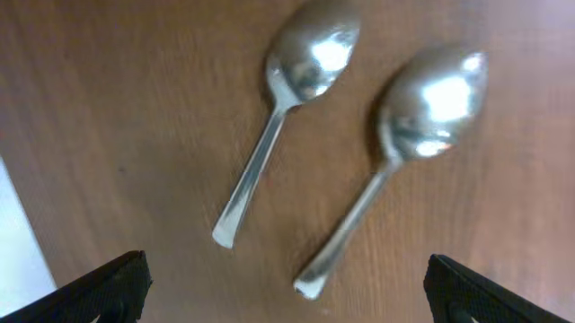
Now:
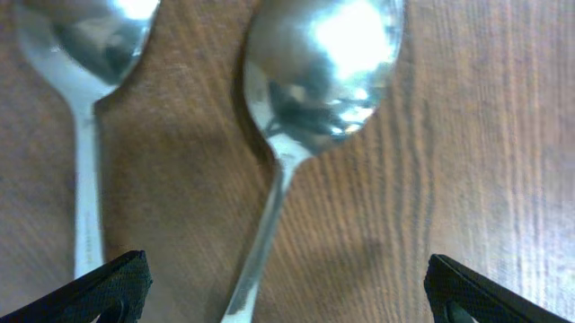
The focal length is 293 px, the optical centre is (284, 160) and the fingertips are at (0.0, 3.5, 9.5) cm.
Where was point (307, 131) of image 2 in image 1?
[408, 146]
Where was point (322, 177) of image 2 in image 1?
[408, 178]
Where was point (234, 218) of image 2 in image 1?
[341, 193]
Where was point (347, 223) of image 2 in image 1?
[417, 213]
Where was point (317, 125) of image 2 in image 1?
[414, 144]
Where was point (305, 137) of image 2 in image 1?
[406, 149]
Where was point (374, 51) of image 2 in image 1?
[458, 109]
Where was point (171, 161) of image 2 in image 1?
[314, 150]
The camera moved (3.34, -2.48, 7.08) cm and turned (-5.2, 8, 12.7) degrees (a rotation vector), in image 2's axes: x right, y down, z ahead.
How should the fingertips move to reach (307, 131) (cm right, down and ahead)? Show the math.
In image 1: (408, 146)
Lens distortion: small
Without the rotation = (408, 146) rotated by (5.2, -8, -12.7) degrees = (355, 99)
Disparity in x = 355 − 307 = 48 px
Pixels from centre = 355 − 284 = 71 px
Depth = (focal length × move right − pixels from centre × move ahead) / disparity = (293 × 3.34 − 71 × 7.08) / 48 = (978.62 − 502.68) / 48 = 475.94 / 48 = 9.9 cm
Right of the camera = (x − centre x) × depth / focal length = (307 − 284) × 9.9 / 293 = 0.8 cm
Down from the camera = (y − centre y) × depth / focal length = (131 − 160) × 9.9 / 293 = -1.0 cm
From the fingertips = (right, down, depth) − fingertips = (0.8, -1.0, 9.9) − (0.0, 3.5, 9.5) = (0.8, -4.5, 0.4) cm
Between the fingers? no
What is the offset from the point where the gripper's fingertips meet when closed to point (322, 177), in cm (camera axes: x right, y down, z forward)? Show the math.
In image 1: (408, 178)
Lens distortion: small
Without the rotation = (408, 178) rotated by (5.2, -8, -12.7) degrees = (361, 129)
Disparity in y = 129 − 177 = -48 px
Pixels from centre = 129 − 160 = -31 px
Depth = (focal length × move down − pixels from centre × move ahead) / disparity = (293 × (-2.48) − (-31) × 7.08) / (-48) = (-726.64 − (-219.48)) / (-48) = -507.16 / (-48) = 10.6 cm
Right of the camera = (x − centre x) × depth / focal length = (322 − 284) × 10.6 / 293 = 1.4 cm
Down from the camera = (y − centre y) × depth / focal length = (177 − 160) × 10.6 / 293 = 0.6 cm
From the fingertips = (right, down, depth) − fingertips = (1.4, 0.6, 10.6) − (0.0, 3.5, 9.5) = (1.4, -2.9, 1.1) cm
Between the fingers? no
